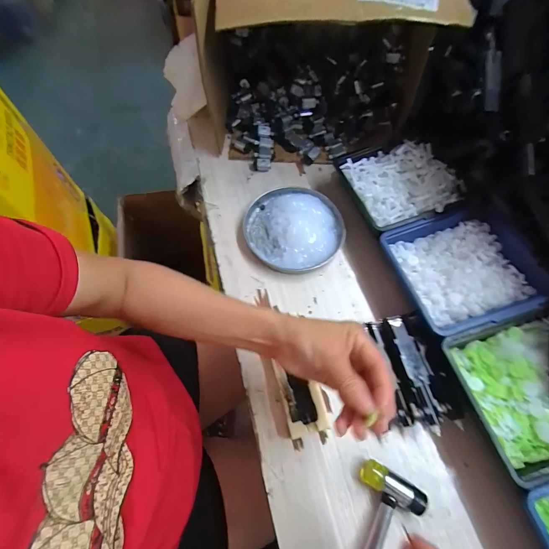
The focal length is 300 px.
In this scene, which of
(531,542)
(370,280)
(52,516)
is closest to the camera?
(52,516)

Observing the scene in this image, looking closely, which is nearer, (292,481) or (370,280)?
(292,481)

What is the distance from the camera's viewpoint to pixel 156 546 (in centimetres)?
30.7

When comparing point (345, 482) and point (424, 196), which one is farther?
point (424, 196)

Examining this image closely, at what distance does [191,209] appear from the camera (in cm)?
52.9

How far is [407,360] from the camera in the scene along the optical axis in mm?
337

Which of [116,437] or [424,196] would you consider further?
[424,196]

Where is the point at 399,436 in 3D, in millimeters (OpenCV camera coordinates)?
(141, 182, 335)

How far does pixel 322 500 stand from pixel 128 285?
12.05 inches

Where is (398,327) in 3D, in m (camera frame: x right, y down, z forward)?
(0.148, 0.063, 0.353)

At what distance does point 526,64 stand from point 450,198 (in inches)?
6.21

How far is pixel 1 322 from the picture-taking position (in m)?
0.180

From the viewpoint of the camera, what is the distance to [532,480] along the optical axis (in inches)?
10.68

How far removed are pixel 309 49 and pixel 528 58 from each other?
1.013ft

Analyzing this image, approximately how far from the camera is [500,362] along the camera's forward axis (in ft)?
1.101

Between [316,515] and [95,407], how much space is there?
9.79 inches

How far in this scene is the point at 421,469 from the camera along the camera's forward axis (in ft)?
1.065

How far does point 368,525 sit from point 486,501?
0.434ft

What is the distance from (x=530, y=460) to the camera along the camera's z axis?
28.9 cm

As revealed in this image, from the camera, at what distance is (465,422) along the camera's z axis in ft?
1.081

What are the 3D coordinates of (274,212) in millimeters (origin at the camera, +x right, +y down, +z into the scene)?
(0, -94, 451)

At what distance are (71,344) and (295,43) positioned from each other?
533 mm

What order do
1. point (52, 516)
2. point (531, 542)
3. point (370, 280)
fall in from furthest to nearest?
point (370, 280)
point (531, 542)
point (52, 516)
